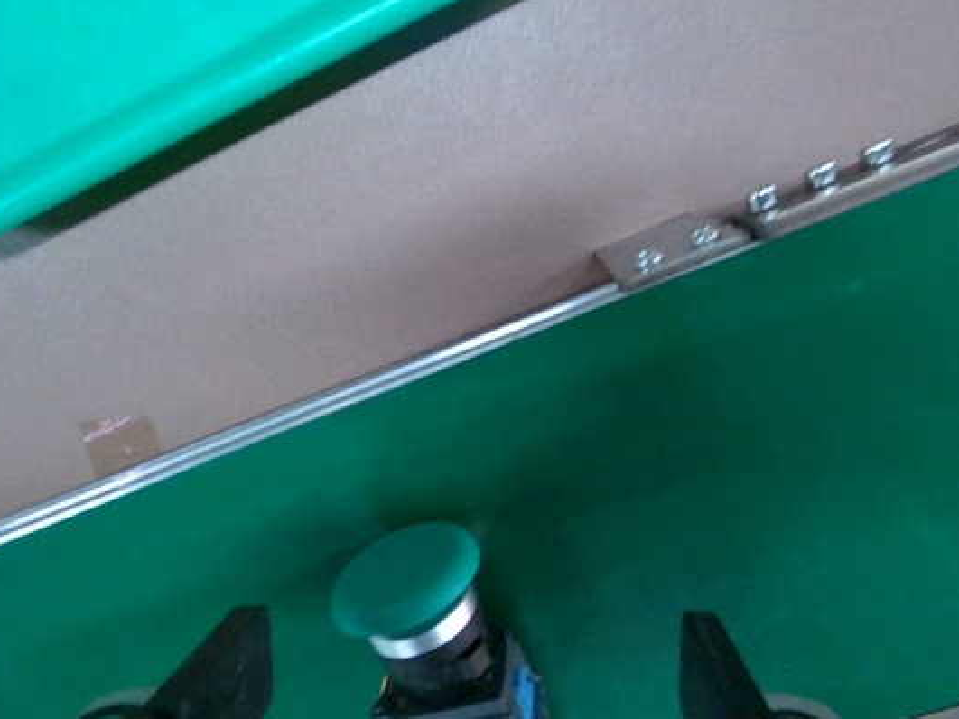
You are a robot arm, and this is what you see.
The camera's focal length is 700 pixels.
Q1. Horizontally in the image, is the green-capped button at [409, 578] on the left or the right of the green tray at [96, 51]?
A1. Right.

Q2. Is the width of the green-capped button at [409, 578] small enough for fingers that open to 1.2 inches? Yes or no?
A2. No.

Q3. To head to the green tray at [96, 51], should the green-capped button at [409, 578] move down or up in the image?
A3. Up.

